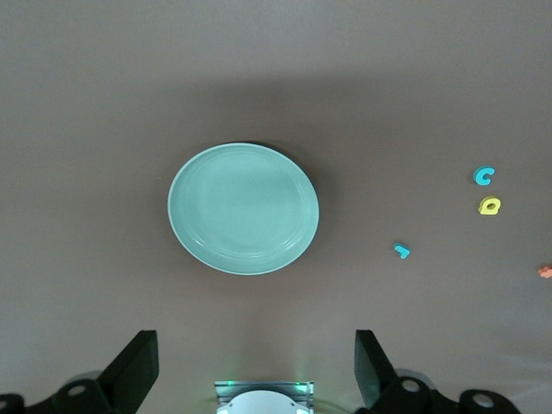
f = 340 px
Q: Would you say the green plate located at (244,203) is wider than 90 mm? Reply YES or NO.
A: YES
Q: Distance of the green plate located at (244,203) from the lens, in millimetres? Reply in plain English.
A: The green plate located at (244,203) sits 455 mm from the camera.
